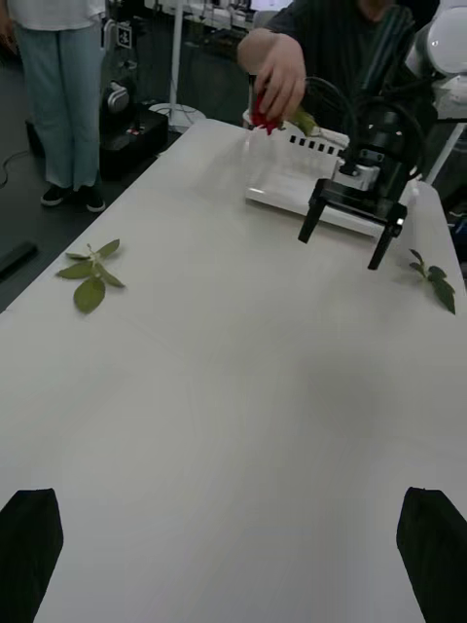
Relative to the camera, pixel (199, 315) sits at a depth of 23.0 in.
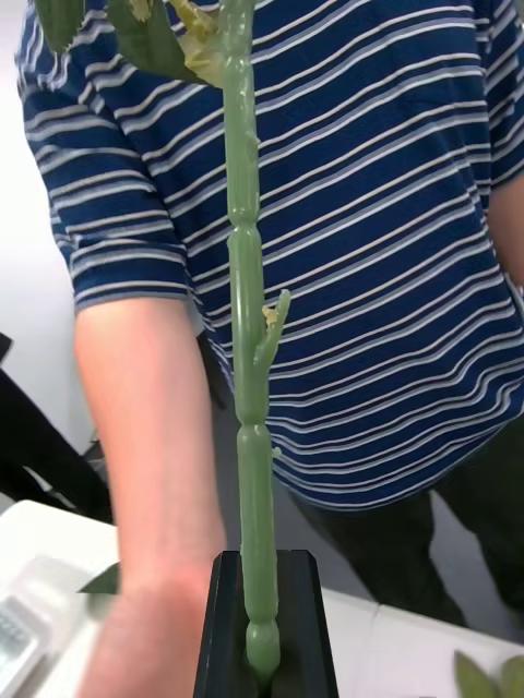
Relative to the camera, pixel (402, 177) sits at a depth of 13.9 in.
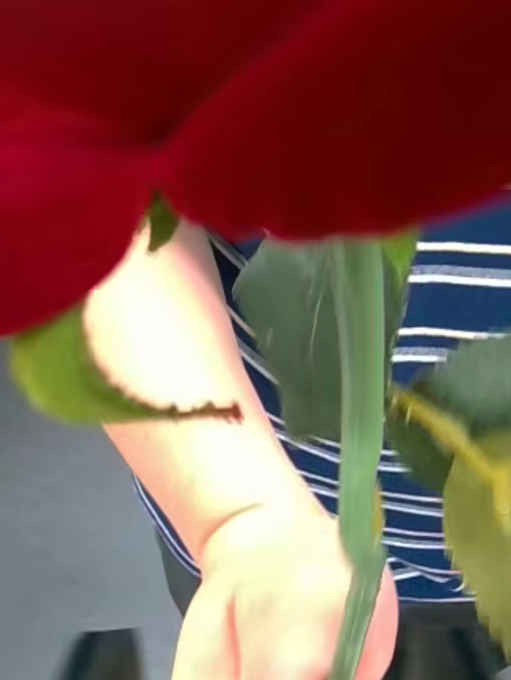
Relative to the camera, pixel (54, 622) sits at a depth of 50.1 in.
